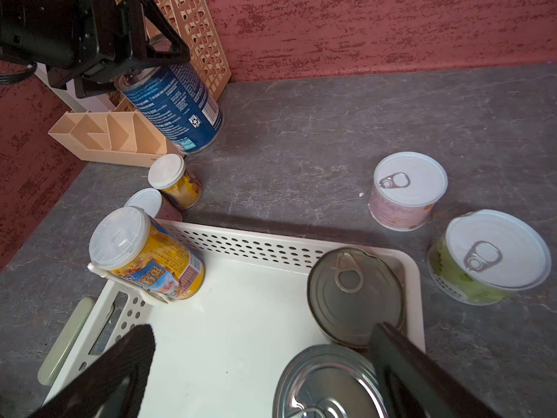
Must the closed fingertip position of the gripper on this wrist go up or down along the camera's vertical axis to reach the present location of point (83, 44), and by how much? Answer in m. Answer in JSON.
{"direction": "up", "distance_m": 0.177}

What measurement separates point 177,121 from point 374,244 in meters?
0.294

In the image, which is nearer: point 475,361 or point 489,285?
point 489,285

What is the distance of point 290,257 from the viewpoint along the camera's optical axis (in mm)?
294

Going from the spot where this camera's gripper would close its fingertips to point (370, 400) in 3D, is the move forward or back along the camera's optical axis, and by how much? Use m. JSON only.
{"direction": "forward", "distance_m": 0.067}

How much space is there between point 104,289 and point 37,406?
0.202 meters

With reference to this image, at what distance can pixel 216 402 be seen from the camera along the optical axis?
0.267 meters

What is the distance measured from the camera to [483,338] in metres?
0.259

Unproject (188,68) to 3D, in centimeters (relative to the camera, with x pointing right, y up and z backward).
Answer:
(-10.6, 15.2, -26.1)

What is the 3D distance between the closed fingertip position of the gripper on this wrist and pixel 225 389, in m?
0.236

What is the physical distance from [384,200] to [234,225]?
223 mm

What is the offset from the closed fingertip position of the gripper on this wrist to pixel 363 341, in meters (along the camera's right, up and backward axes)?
(0.070, -0.043, -0.087)

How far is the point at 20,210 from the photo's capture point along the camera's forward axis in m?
0.496

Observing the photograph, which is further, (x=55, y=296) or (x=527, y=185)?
(x=55, y=296)

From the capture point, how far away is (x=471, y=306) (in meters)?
0.274

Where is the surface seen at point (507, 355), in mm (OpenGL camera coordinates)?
(219, -132, -249)

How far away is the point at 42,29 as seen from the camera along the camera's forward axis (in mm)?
157

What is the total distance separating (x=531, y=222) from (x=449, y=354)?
0.594ft

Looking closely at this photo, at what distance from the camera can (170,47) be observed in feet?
0.782

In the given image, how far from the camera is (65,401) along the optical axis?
2.24 inches

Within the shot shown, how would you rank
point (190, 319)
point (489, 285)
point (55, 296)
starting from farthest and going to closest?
1. point (55, 296)
2. point (190, 319)
3. point (489, 285)

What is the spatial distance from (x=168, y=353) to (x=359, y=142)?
419 millimetres

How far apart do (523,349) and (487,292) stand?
6.9 centimetres

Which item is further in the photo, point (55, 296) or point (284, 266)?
point (55, 296)

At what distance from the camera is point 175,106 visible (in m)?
0.261

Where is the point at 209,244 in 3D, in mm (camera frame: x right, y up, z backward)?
(-100, -47, -327)

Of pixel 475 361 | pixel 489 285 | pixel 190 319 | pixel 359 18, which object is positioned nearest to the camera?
pixel 489 285
